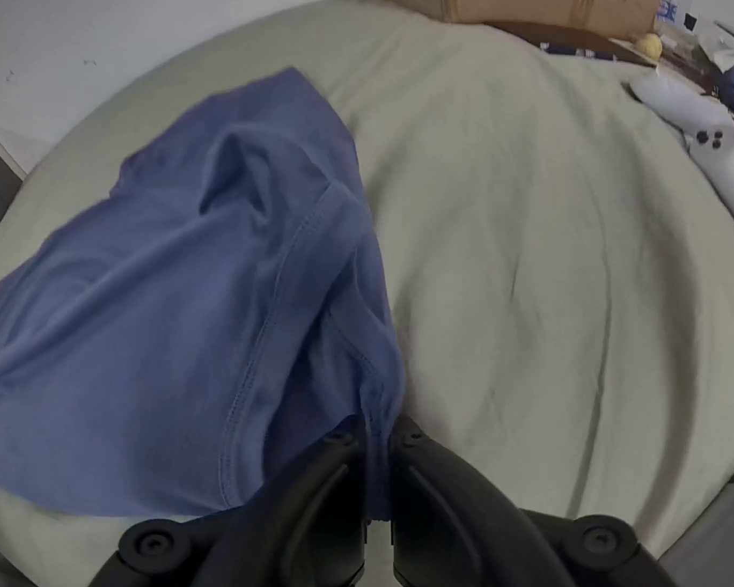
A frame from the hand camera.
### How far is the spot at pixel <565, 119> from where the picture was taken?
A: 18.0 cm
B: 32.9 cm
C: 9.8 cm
A: 18.0 cm

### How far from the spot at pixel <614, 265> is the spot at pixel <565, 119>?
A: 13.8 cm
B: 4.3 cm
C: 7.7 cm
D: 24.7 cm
A: 13.8 cm

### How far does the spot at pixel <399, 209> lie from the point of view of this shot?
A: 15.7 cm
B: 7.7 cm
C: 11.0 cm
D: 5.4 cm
A: 15.7 cm

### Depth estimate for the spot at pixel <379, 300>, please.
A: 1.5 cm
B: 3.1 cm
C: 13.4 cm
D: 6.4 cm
C: 13.4 cm

